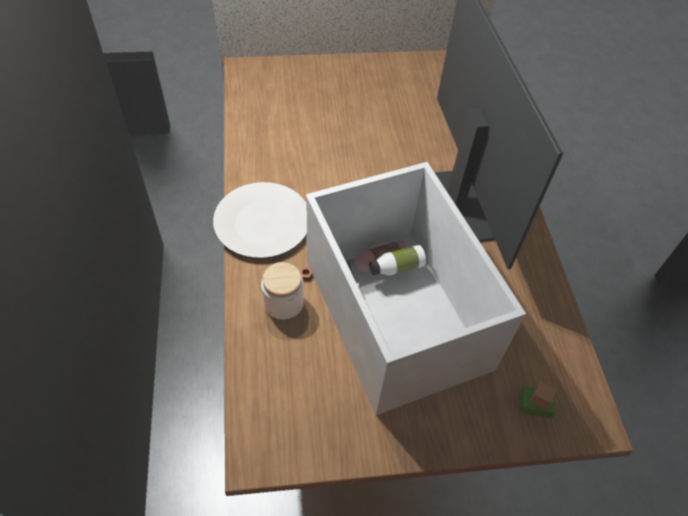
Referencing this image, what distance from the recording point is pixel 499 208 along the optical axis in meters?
1.259

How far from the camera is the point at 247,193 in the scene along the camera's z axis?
1472 mm

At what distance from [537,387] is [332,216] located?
0.514 meters

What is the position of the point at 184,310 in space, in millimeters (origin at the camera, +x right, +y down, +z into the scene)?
(-587, 191, 2307)

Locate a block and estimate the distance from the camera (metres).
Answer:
[543,395], 1.157 metres

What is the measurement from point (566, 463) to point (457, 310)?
103.4 centimetres

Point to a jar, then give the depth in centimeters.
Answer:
[282, 291], 122.0 centimeters

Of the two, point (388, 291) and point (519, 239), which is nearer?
point (519, 239)

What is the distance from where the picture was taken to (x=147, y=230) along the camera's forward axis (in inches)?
86.08

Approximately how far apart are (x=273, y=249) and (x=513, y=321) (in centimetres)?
55.4

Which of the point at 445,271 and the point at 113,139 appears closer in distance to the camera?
the point at 445,271

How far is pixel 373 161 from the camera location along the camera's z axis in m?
1.571

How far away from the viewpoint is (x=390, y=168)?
1558mm

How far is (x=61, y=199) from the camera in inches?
52.61

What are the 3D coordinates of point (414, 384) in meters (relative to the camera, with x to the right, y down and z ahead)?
(0.128, 0.229, 1.133)

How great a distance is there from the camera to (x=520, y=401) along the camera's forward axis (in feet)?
3.942

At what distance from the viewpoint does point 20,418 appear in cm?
106.2

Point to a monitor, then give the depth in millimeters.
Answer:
(493, 134), 1241 millimeters

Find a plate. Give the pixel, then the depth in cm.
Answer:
(261,219), 144.1 cm

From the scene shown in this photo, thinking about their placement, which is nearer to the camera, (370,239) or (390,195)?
(390,195)

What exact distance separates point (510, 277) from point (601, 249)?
136.1 cm
